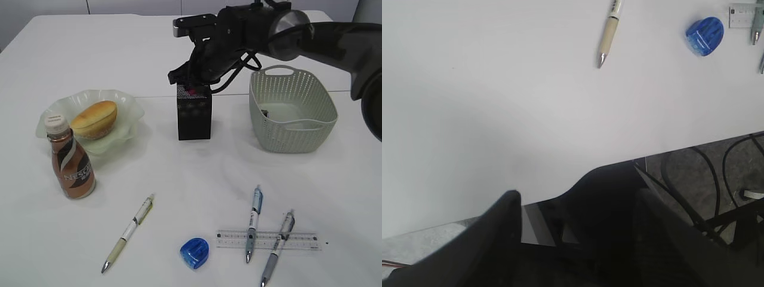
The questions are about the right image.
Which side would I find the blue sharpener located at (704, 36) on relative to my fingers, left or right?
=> right
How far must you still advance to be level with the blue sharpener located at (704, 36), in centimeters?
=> 25.8 centimeters
